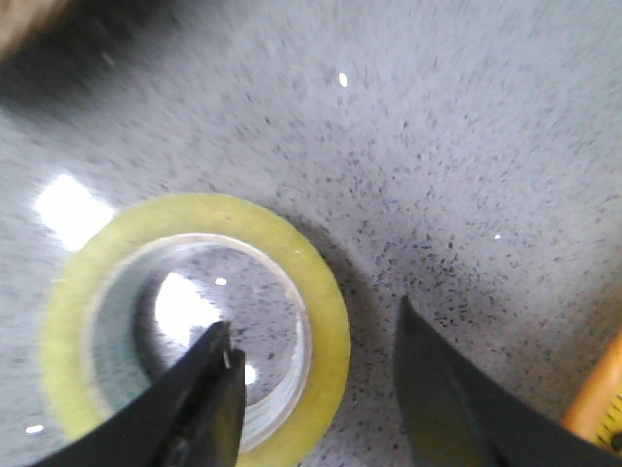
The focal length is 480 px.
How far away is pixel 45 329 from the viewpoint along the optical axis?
16.9 cm

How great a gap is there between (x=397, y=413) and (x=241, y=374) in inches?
5.33

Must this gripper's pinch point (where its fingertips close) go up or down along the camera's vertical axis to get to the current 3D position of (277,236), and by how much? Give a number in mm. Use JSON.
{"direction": "up", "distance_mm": 27}

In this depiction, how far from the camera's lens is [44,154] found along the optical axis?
216 mm

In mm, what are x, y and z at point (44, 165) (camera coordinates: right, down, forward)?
(-118, -25, 216)

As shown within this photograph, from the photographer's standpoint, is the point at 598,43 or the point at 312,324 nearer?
the point at 312,324

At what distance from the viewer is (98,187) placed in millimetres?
218

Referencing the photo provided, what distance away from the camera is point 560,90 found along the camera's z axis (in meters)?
0.237

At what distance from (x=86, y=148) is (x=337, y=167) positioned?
4.51 inches

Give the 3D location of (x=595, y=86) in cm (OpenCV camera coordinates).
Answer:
(14.2, -6.7, 23.8)

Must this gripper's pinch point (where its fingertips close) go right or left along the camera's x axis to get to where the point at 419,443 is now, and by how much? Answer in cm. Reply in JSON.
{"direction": "right", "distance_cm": 1.9}

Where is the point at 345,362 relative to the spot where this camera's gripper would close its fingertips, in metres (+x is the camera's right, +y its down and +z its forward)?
(0.011, 0.019, 0.059)

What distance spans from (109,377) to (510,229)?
18.6 cm

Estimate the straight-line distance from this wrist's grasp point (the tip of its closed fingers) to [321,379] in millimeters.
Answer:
63

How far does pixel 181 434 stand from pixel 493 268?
0.191 metres

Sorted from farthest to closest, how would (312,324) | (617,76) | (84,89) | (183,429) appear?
(617,76) > (84,89) > (312,324) > (183,429)

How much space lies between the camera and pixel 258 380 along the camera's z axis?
21.8 cm

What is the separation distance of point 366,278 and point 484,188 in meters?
0.072

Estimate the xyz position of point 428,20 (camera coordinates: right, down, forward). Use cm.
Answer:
(5.8, -9.7, 23.3)

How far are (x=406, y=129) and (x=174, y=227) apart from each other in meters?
0.120

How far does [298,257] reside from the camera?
6.92 inches

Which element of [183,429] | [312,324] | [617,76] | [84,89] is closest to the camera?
[183,429]

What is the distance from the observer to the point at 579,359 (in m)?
0.229

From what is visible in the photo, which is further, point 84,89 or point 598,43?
point 598,43

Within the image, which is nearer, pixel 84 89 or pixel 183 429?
pixel 183 429

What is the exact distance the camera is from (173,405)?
0.077m

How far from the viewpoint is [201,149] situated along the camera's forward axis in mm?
222
